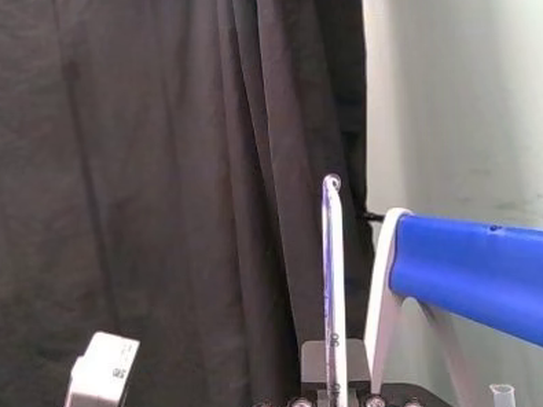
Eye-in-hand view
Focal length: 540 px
Euclidean the surface at x=160, y=212–the surface at x=191, y=32	38.6 cm
nearer to lens (the surface at x=191, y=32 / the surface at x=325, y=164)	the surface at x=325, y=164
the surface at x=160, y=212 observed depth	115.4 cm
the surface at x=408, y=84 distance from lens	117.0 cm
dist the surface at x=408, y=84 to the surface at x=325, y=164	39.3 cm
measured depth of the surface at x=205, y=103	112.5 cm
the surface at x=3, y=162 distance to camera	112.9 cm
depth at the surface at x=419, y=112	114.5 cm
